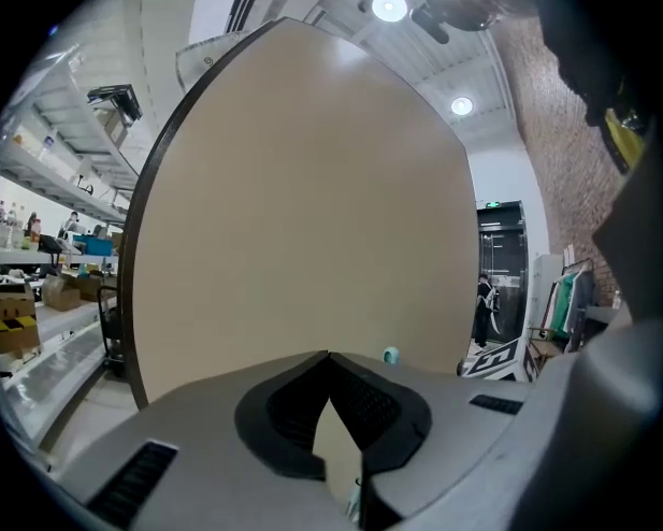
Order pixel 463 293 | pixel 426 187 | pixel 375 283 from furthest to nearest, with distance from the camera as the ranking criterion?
pixel 463 293
pixel 426 187
pixel 375 283

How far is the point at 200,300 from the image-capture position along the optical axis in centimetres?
14.0

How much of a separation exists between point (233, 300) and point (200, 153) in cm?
17.5

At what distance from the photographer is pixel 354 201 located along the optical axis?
0.233m

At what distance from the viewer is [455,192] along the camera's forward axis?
16.39 inches

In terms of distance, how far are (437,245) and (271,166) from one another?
37.6 centimetres

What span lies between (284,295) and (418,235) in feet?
0.925

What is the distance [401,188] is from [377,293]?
8.24 inches

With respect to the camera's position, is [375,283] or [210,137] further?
[375,283]

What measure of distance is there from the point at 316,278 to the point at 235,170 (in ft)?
0.536

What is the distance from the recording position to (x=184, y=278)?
0.133m

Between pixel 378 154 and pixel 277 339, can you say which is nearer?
pixel 277 339

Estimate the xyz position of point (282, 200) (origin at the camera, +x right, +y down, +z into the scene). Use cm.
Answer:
(-5.9, -7.8, 18.3)

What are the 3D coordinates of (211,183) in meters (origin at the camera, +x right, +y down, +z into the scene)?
(-0.132, -0.091, 0.143)

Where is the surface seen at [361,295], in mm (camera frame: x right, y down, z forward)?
(45, 44, 237)

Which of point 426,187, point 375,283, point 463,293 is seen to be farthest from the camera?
point 463,293

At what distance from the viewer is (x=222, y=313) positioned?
15.1 cm

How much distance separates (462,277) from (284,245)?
1.692 feet

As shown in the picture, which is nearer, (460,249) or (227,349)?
(227,349)

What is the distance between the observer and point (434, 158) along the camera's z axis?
0.366 m

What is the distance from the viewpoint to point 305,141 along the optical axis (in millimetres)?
196

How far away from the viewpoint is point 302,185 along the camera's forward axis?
195mm

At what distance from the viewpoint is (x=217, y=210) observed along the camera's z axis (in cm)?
14.8
